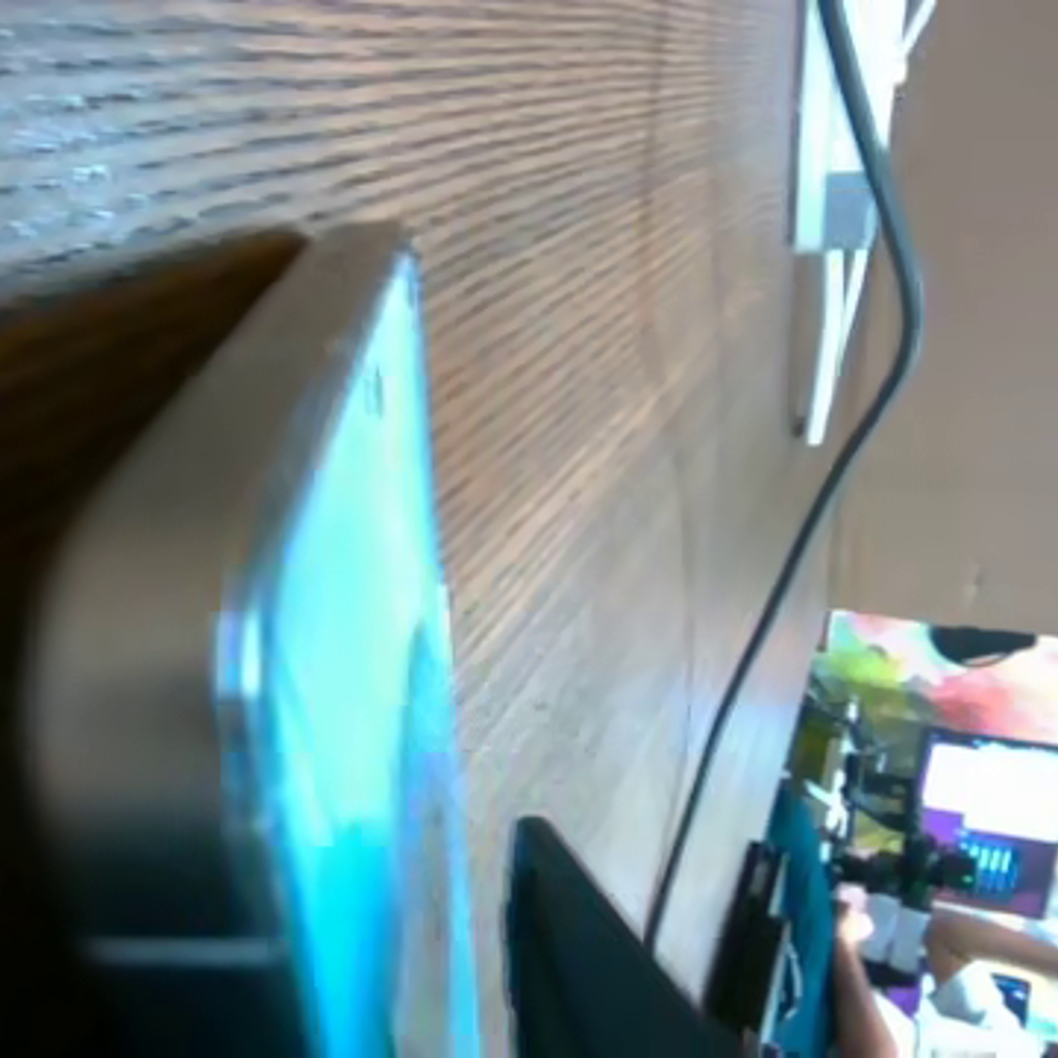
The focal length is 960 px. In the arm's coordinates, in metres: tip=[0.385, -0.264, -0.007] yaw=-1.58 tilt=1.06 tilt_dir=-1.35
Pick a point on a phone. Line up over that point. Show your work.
Phone: pixel (336, 677)
Going straight down, the gripper lands at: (306, 834)
Offset right in the picture ≈ -0.030 m, after correcting for the viewing angle (in raw pixels, the point is right of the landing spot)
Offset up in the picture ≈ 0.035 m
Picture right, in the arm's axes = (cos(yaw), sin(yaw)) = (cos(-1.58), sin(-1.58)) = (-0.009, -1.000)
Picture up, in the arm's axes = (-sin(yaw), cos(yaw)) = (1.000, -0.009)
Move = offset right × picture right + offset up × picture up = -0.030 × (-0.009, -1.000) + 0.035 × (1.000, -0.009) = (0.035, 0.030) m
Goal = tip + move = (0.385, -0.264) + (0.035, 0.030) = (0.420, -0.234) m
Length of the move = √(0.035² + 0.030²) = 0.046 m
Lined up to begin with (within 0.02 m)? 0.046 ≥ 0.02, so no
